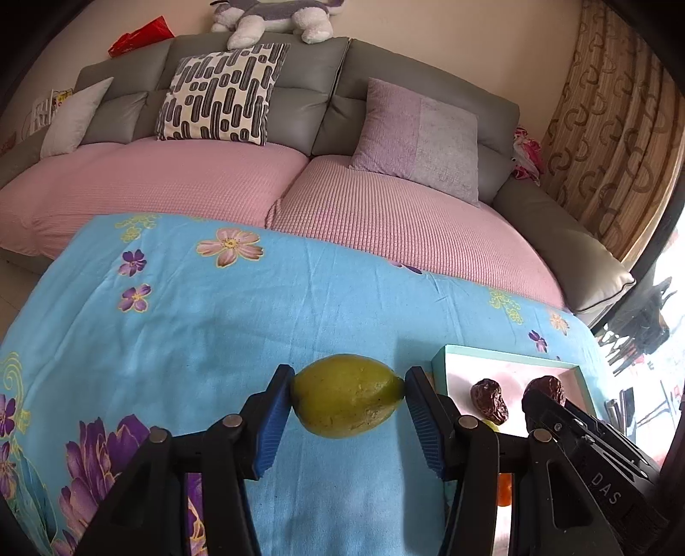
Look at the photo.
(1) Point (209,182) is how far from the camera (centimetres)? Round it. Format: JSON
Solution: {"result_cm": 43}
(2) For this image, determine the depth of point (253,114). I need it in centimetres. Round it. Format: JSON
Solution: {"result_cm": 59}
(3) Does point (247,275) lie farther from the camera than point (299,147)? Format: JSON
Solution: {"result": false}
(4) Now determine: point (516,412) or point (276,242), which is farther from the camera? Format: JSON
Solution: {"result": "point (276,242)"}
